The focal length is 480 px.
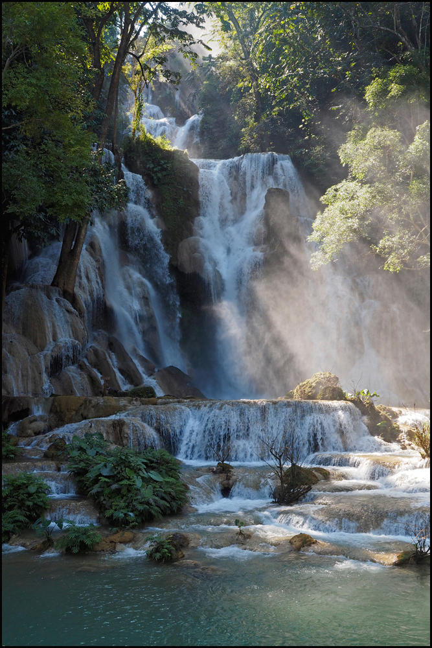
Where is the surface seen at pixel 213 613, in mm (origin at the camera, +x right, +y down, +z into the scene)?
(-25, 2830, 4652)

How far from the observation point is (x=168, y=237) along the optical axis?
2447cm

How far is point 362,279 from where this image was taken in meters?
24.3

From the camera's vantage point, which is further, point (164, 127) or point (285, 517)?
point (164, 127)

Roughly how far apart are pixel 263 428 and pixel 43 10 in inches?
439

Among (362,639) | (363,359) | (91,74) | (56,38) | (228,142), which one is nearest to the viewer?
(362,639)

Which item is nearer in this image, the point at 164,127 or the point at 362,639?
the point at 362,639

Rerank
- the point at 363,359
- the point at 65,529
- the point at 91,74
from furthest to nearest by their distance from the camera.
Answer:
the point at 363,359
the point at 91,74
the point at 65,529

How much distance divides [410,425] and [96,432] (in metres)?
8.72

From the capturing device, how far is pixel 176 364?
2269cm

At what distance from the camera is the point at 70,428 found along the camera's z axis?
39.2 ft

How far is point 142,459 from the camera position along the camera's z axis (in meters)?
8.72

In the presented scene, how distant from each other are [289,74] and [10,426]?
22310 mm

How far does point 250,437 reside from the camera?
1314 cm

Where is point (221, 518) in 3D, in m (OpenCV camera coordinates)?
(0.09, 3.20, 7.82)

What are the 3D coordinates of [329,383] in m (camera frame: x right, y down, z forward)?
(3.75, 1.95, 15.62)

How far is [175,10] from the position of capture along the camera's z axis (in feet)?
68.7

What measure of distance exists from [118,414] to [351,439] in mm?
6383

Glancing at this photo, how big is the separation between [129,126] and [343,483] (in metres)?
28.9

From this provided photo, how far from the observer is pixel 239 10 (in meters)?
32.9

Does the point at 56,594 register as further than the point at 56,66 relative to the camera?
No

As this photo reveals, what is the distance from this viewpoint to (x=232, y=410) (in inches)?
528

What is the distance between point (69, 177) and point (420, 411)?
12.8 meters
